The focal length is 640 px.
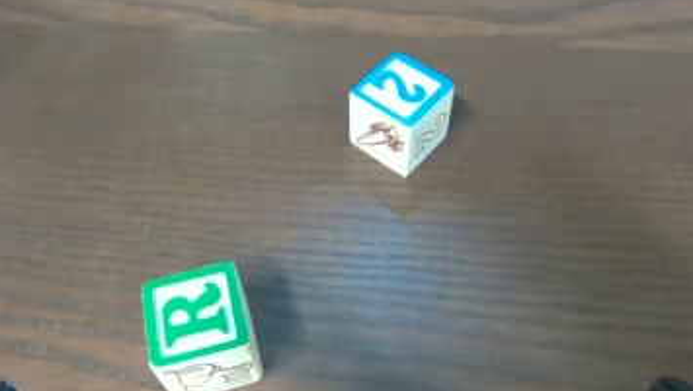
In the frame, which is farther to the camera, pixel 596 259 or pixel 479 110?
pixel 479 110

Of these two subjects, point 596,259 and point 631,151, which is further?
point 631,151

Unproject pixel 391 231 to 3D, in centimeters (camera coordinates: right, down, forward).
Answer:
(1.7, 1.4, 24.0)

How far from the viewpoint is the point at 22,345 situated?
0.21 meters

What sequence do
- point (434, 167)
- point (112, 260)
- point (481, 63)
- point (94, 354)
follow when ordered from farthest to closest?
point (481, 63) → point (434, 167) → point (112, 260) → point (94, 354)

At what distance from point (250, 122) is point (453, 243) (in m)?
0.10

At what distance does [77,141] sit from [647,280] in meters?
0.23

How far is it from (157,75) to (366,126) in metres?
0.11

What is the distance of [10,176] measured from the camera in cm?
25.8

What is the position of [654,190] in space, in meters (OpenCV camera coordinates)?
(0.119, -0.002, 0.249)

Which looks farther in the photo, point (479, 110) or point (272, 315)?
point (479, 110)

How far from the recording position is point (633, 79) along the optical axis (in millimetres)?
284

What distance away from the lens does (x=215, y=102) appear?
0.28 meters

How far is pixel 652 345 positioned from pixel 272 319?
128 millimetres

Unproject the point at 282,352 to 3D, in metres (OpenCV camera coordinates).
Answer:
(-0.022, 0.053, 0.213)

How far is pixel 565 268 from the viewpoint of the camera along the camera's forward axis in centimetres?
23.0

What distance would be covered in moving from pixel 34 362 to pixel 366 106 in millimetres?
148

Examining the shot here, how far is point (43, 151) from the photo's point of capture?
26.5 centimetres

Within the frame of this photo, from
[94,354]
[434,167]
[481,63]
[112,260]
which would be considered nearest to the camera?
[94,354]

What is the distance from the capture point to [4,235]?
24.1 cm

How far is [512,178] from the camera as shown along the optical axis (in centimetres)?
25.4

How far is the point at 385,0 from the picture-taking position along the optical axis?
12.57 inches
